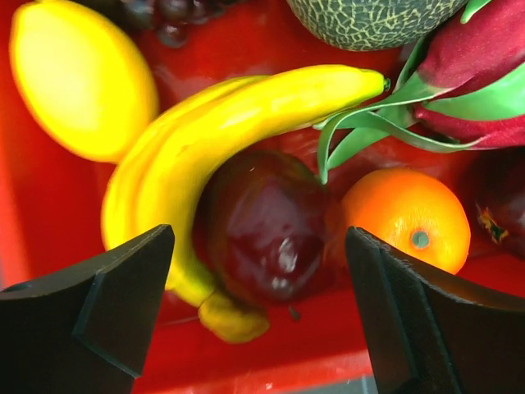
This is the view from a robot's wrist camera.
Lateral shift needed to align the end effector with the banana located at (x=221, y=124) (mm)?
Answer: Left 17 millimetres.
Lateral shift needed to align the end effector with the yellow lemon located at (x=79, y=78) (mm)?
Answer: Left 88 millimetres.
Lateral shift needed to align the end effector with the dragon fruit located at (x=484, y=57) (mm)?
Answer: Right 104 millimetres.
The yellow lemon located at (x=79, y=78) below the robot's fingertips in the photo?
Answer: No.
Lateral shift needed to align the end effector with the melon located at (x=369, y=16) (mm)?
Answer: Right 47 millimetres.
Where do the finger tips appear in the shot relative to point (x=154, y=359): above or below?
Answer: Above.
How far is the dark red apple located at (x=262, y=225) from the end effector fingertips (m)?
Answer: 0.006 metres.
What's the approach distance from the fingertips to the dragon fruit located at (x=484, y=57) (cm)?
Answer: 6.2 centimetres.
